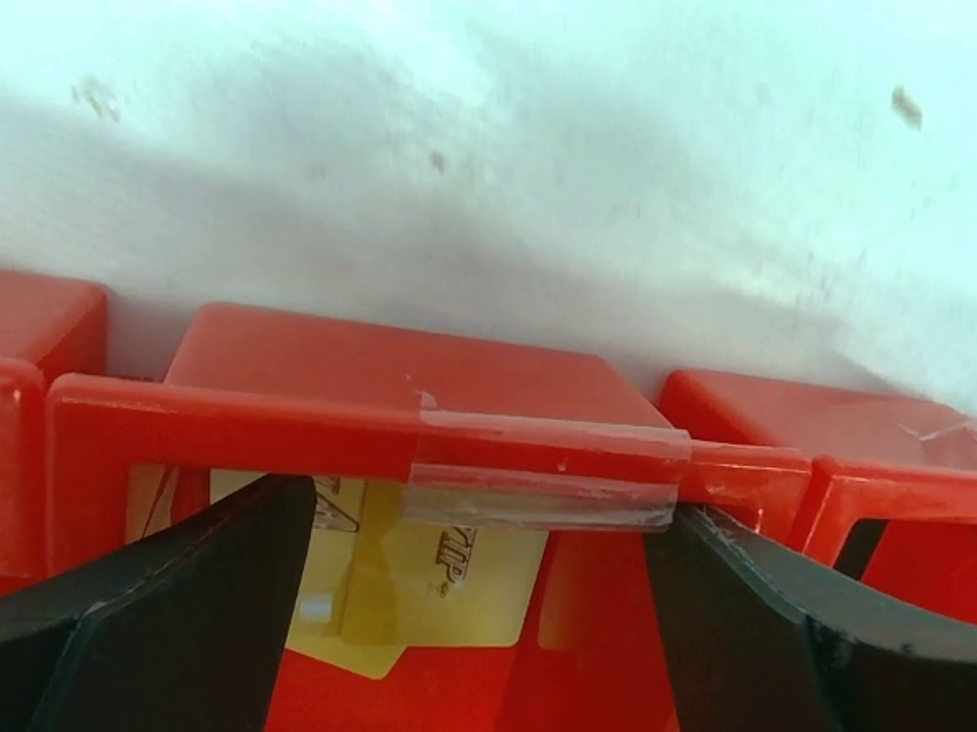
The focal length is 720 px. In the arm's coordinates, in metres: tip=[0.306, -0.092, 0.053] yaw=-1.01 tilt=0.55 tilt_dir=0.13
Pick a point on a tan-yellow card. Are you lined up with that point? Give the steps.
Tan-yellow card: pixel (440, 587)
Spot straight below the gripper: (437, 405)
Gap right in the image ≈ -0.003 m
Gap up in the image ≈ -0.048 m
Image right, in the arm's axes = (cos(yaw), sin(yaw)) = (cos(-1.01), sin(-1.01)) = (0.532, -0.847)
Image up, in the arm's axes = (-sin(yaw), cos(yaw)) = (0.847, 0.532)
Move = gap right × image right + gap up × image up = -0.003 × (0.532, -0.847) + (-0.048) × (0.847, 0.532) = (-0.042, -0.023) m
Target = tip + move = (0.306, -0.092) + (-0.042, -0.023) = (0.264, -0.115) m
Length of the move = √((-0.042)² + (-0.023)²) = 0.048 m
Lined up (within 0.02 m)? 0.048 ≥ 0.02, so no
